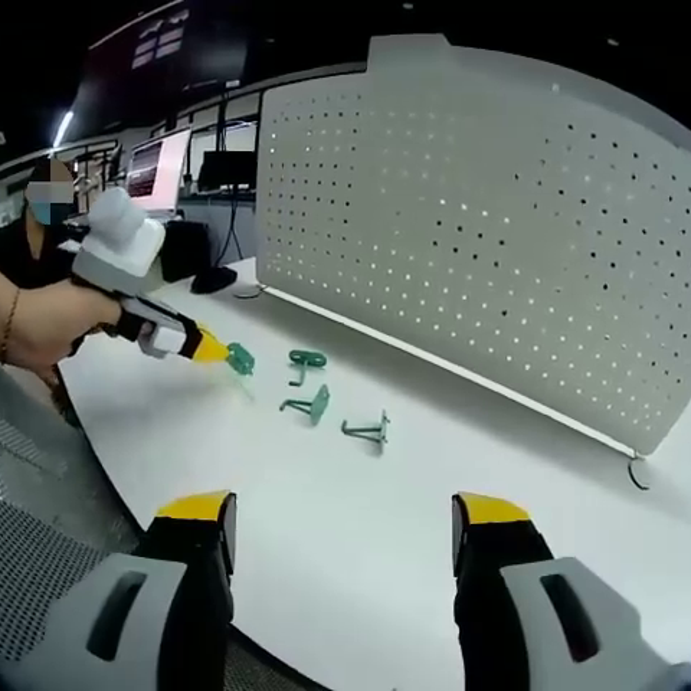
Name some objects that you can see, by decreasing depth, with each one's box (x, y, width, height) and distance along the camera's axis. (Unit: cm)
1. computer monitor: [197, 151, 59, 40]; 239.6 cm
2. computer monitor: [127, 130, 63, 82]; 59.7 cm

